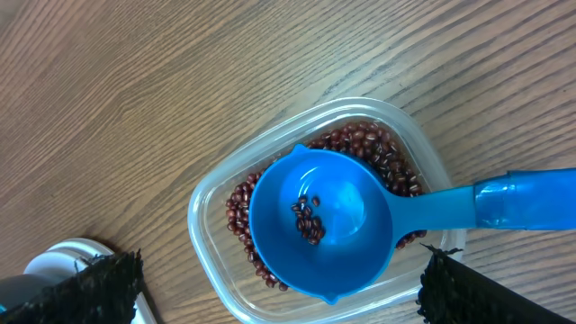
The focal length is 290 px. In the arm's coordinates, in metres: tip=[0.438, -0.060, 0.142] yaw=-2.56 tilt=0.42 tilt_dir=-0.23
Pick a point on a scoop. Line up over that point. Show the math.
Scoop: at (320, 224)
Where the gripper would land: (334, 190)
Error right in the picture ≈ -0.010 m
Error up in the picture ≈ -0.027 m
Picture right, in the arm's axes = (cos(yaw), sin(yaw)) = (cos(-2.56), sin(-2.56)) = (-0.836, -0.549)
Picture up, in the arm's axes = (-sin(yaw), cos(yaw)) = (0.549, -0.836)
Move = error right × picture right + error up × picture up = -0.010 × (-0.836, -0.549) + (-0.027) × (0.549, -0.836) = (-0.006, 0.028) m
Target = tip + move = (0.438, -0.060) + (-0.006, 0.028) = (0.432, -0.032) m
Distance to move = √((-0.006)² + 0.028²) = 0.029 m
Lined up already (within 0.02 m)? 0.029 ≥ 0.02, so no
